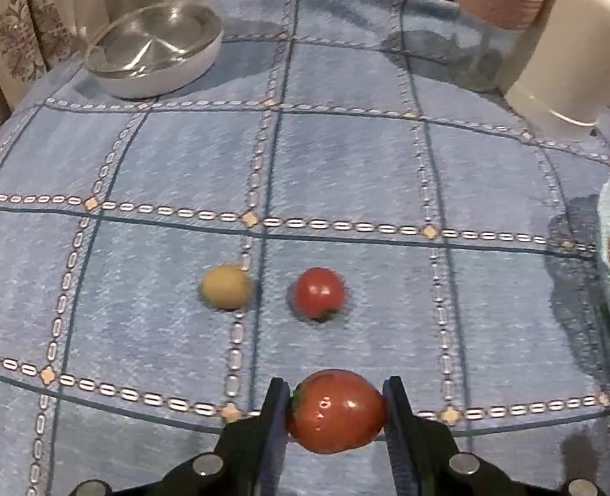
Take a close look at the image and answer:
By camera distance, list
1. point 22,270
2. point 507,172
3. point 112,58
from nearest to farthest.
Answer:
point 22,270 < point 507,172 < point 112,58

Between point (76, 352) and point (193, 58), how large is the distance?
28.1 cm

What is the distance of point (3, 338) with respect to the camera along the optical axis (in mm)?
212

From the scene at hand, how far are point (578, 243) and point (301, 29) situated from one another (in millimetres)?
371

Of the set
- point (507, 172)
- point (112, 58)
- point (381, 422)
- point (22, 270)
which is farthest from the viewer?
point (112, 58)

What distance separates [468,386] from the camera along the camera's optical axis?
0.22 m

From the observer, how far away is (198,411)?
205mm

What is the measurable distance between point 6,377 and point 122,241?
12.9cm

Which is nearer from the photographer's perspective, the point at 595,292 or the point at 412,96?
the point at 595,292

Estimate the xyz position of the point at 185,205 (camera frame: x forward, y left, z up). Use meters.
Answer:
(0.279, 0.087, 0.032)

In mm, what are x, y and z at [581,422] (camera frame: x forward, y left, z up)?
(199, -185, -114)

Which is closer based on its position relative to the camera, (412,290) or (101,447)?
(101,447)

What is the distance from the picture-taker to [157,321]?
0.764 ft

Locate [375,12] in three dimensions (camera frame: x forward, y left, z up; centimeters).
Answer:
(41.7, -7.8, 28.9)

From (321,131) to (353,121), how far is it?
0.03 metres

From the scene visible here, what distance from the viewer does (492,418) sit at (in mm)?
205

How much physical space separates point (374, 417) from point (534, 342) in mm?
186

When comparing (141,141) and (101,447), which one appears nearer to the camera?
(101,447)

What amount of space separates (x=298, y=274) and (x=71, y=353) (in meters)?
0.16

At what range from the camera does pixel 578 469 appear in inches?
7.14

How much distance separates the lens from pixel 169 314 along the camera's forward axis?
9.28 inches

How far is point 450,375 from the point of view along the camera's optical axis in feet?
0.72

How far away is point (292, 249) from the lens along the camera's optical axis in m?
0.27
